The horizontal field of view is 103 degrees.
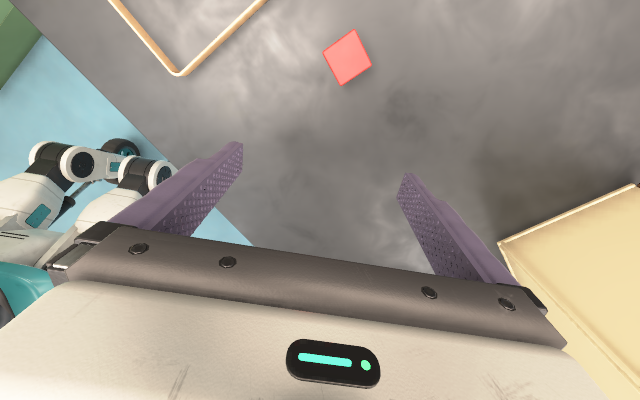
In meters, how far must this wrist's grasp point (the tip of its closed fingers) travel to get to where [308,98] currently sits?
0.126

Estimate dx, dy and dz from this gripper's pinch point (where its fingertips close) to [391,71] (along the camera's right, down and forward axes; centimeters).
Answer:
(7.5, -11.6, 6.9)

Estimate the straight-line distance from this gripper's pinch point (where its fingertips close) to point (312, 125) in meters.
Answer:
0.119

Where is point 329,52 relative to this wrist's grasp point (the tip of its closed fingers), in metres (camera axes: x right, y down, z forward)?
(0.007, -0.117, 0.036)

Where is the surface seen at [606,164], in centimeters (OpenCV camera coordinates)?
(35.7, -4.4, 31.8)

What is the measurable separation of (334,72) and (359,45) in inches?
1.27

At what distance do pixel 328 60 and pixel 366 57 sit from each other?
0.119ft

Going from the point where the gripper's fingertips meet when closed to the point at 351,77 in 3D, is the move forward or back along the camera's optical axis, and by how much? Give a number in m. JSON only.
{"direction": "forward", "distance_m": 0.046}

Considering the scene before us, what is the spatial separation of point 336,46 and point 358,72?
0.031 metres

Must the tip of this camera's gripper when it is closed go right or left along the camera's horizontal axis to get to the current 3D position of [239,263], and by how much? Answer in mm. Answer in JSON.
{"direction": "left", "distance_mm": 25}

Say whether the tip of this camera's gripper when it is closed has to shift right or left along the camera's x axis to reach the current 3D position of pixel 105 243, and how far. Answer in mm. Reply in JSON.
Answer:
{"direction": "left", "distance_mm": 61}

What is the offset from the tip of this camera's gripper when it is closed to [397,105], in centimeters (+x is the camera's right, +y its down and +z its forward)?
(8.6, -8.5, 8.5)

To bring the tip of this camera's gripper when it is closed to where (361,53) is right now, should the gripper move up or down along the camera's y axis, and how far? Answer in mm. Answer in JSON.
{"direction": "up", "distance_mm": 116}

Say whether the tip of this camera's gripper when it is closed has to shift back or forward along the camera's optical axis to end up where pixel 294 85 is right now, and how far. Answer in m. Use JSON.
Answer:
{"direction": "forward", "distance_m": 0.078}

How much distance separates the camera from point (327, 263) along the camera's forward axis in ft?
0.256

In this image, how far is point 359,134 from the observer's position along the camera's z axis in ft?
1.012

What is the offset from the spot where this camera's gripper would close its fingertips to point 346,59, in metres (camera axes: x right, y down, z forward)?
(0.023, -0.112, 0.039)

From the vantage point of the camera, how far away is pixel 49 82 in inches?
43.70

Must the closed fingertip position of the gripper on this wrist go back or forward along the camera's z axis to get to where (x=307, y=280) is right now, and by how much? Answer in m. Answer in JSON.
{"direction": "back", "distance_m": 0.136}

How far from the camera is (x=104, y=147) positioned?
3.501 ft
